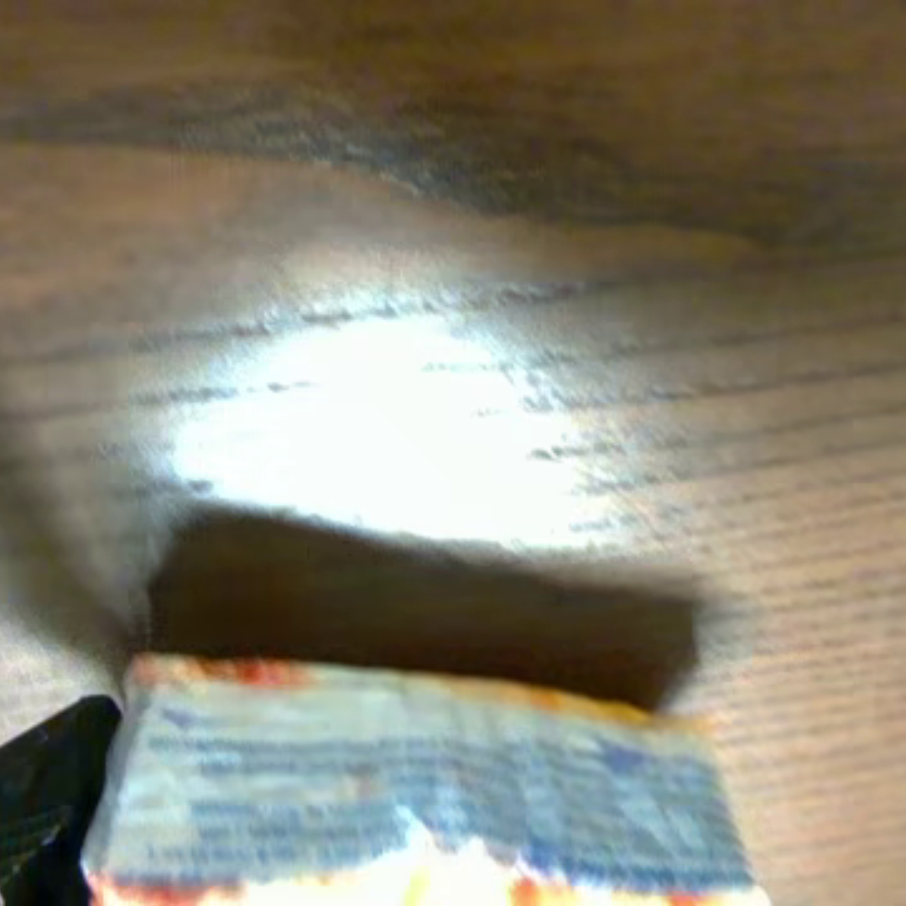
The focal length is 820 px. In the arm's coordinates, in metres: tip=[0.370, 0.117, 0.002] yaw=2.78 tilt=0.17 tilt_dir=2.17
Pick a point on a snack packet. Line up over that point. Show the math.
Snack packet: at (320, 783)
Spot straight below the gripper: (521, 749)
Gap right in the image ≈ -0.022 m
Gap up in the image ≈ 0.005 m, ignoring height (the point only appears below the landing spot because of the viewpoint)
Image right, in the arm's axes = (cos(yaw), sin(yaw)) = (cos(2.78), sin(2.78)) = (-0.935, 0.354)
Image up, in the arm's axes = (-sin(yaw), cos(yaw)) = (-0.354, -0.935)
Move = gap right × image right + gap up × image up = -0.022 × (-0.935, 0.354) + 0.005 × (-0.354, -0.935) = (0.019, -0.012) m
Goal = tip + move = (0.370, 0.117) + (0.019, -0.012) = (0.389, 0.105) m
Length of the move = √(0.019² + (-0.012)²) = 0.022 m
Lined up to begin with (within 0.02 m)? 0.022 ≥ 0.02, so no
